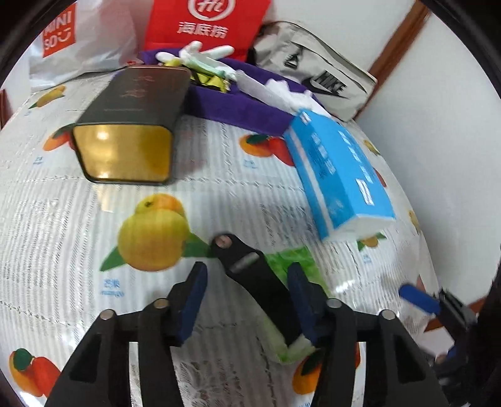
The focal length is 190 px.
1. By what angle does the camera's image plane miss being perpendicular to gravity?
41 deg
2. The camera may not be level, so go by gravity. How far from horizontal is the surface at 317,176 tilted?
86 deg
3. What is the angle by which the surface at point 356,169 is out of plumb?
85 deg
